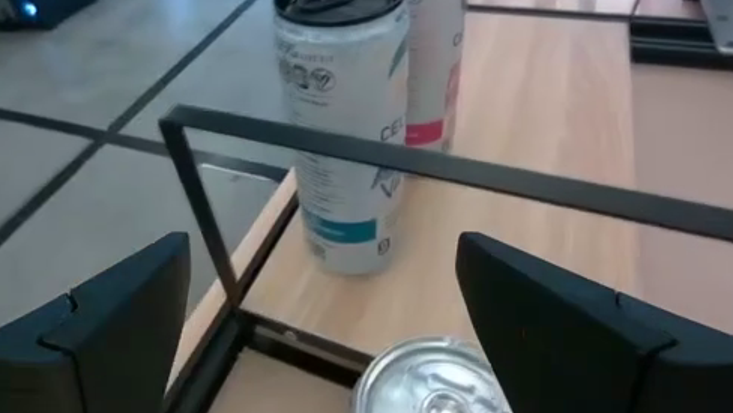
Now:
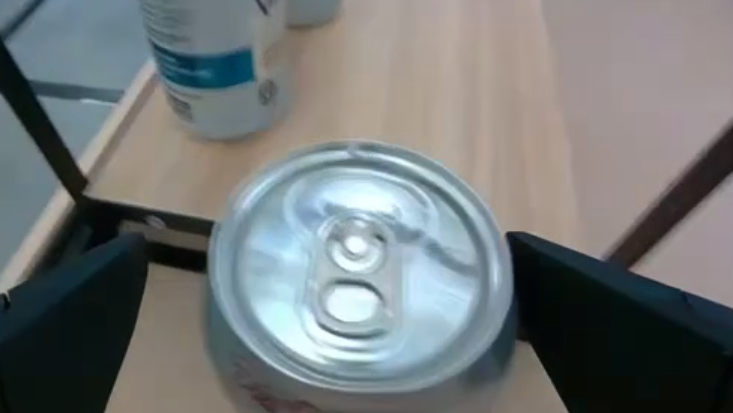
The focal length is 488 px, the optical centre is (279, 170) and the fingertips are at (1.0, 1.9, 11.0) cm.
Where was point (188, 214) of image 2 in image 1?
[316, 333]
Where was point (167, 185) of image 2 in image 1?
[301, 305]
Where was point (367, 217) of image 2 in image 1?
[455, 396]
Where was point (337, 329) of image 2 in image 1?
out of view
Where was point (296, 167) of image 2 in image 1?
[409, 349]
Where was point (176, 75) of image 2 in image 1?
[317, 229]
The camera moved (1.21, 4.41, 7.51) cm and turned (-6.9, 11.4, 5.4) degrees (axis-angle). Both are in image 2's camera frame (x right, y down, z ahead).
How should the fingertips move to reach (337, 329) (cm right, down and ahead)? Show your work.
Match in image 1: out of view, so can't triangulate
Depth ~ 9.2 cm
Right of the camera = (x - centre x) * depth / focal length = (337 - 279) * 9.2 / 488 = 1.1 cm
Down from the camera = (y - centre y) * depth / focal length = (329 - 170) * 9.2 / 488 = 3.0 cm
Offset = (right, down, depth) - fingertips = (1.1, 3.0, 9.2) - (1.0, 1.9, 11.0) = (0.1, 1.1, -1.8) cm
Would closing now pinch that exact spot? yes
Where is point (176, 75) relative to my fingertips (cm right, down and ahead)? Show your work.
Match in image 1: (317, 229)
Lens distortion: small
With the camera's turn undone = (317, 229) rotated by (6.9, -11.4, -5.4) degrees = (222, 171)
Parallax in y = 171 - 75 = 96 px
Pixels from centre = 171 - 170 = 1 px
Depth = (focal length * move down - pixels from centre * move ahead) / parallax = (488 * 4.41 - 1 * 7.51) / 96 = (2152.08 - 7.51) / 96 = 2144.57 / 96 = 22.3 cm
Right of the camera = (x - centre x) * depth / focal length = (176 - 279) * 22.3 / 488 = -4.7 cm
Down from the camera = (y - centre y) * depth / focal length = (75 - 170) * 22.3 / 488 = -4.3 cm
Offset = (right, down, depth) - fingertips = (-4.7, -4.3, 22.3) - (1.0, 1.9, 11.0) = (-5.7, -6.2, 11.3) cm
Would closing now pinch that exact spot? no
